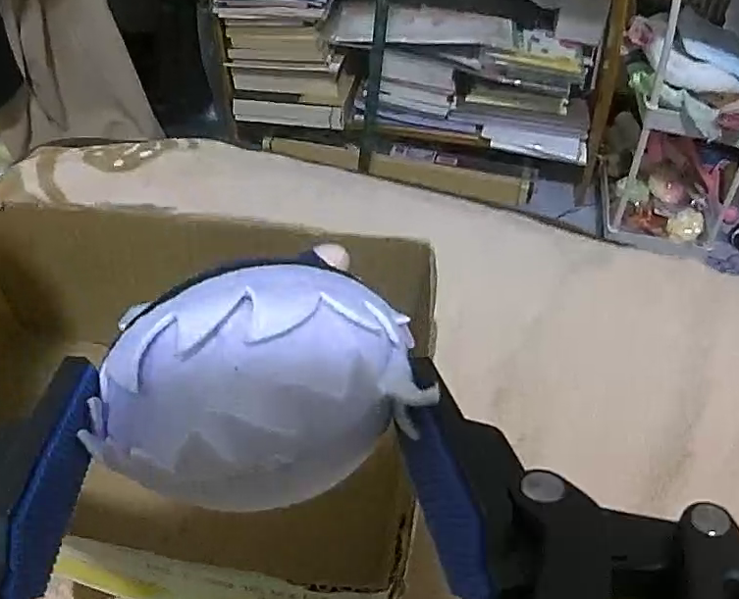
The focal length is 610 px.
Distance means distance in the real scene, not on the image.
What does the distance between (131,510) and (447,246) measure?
258 millimetres

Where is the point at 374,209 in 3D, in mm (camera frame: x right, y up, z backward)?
(4, 65, -434)

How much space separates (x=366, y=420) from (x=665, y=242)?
0.97 m

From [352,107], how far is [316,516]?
2.856 ft

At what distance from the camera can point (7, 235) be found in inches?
10.57

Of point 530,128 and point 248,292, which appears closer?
point 248,292

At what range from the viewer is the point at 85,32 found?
866mm

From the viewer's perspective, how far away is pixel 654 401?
327mm

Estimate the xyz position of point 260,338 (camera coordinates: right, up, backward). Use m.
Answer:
(-0.018, -0.007, -0.101)

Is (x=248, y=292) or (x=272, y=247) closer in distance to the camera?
(x=248, y=292)

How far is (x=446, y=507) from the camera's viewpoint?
91mm

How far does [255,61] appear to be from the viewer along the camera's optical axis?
0.97 m

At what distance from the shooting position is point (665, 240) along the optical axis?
93.4 centimetres

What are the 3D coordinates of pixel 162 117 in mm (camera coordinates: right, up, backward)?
(-402, 356, -1098)

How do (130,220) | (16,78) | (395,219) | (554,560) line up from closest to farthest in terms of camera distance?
1. (554,560)
2. (130,220)
3. (395,219)
4. (16,78)

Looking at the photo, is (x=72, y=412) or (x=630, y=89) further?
(x=630, y=89)

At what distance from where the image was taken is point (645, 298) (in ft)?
1.25

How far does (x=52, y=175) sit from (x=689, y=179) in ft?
3.48

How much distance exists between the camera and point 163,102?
1085 mm

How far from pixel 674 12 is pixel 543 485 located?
30.63 inches

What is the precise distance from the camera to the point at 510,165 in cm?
107.7

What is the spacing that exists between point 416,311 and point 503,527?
0.18 meters

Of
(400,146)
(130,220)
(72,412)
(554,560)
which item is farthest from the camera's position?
(400,146)
